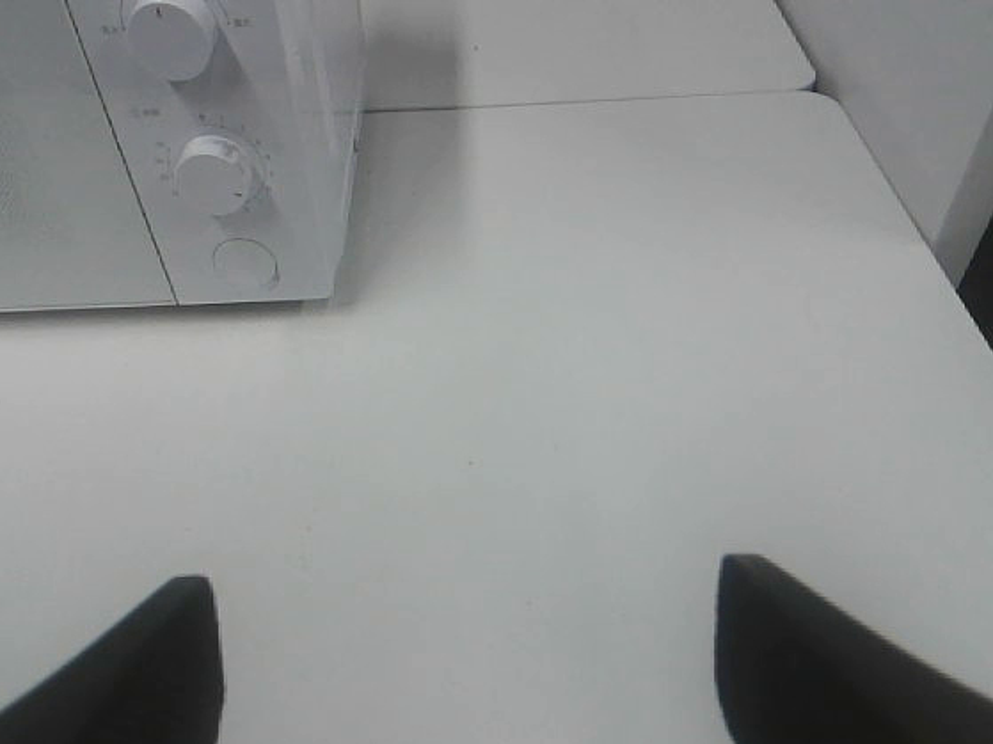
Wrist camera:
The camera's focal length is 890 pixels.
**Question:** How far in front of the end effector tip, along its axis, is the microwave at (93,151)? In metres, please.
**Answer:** 0.366 m

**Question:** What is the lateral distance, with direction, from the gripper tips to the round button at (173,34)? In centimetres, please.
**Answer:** 11.7 cm to the left

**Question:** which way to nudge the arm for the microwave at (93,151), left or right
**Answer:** left

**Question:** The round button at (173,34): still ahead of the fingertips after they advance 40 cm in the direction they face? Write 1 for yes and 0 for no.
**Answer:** 0

